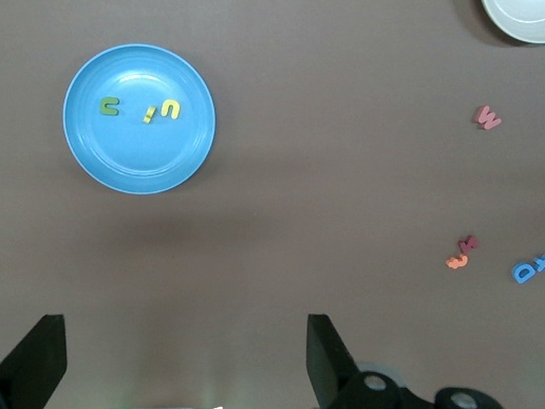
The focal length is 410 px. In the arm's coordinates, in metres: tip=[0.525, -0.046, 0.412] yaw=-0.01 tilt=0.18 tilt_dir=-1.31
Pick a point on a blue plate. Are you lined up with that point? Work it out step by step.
Blue plate: pixel (138, 115)
Spot straight below the gripper: (190, 136)
Gap right in the image: about -0.069 m
Gap up in the image: about 0.029 m
Image right, in the arm's axes = (cos(yaw), sin(yaw)) = (cos(-0.01), sin(-0.01)) = (1.000, -0.010)
Image up, in the arm's axes = (-sin(yaw), cos(yaw)) = (0.010, 1.000)
Move = gap right * image right + gap up * image up = -0.069 * (1.000, -0.010) + 0.029 * (0.010, 1.000) = (-0.069, 0.030) m
Target = tip + move = (0.525, -0.046) + (-0.069, 0.030) = (0.456, -0.016) m
Length of the move = sqrt((-0.069)^2 + 0.030^2) = 0.075 m
Lined up (within 0.02 m)? 0.075 >= 0.02, so no
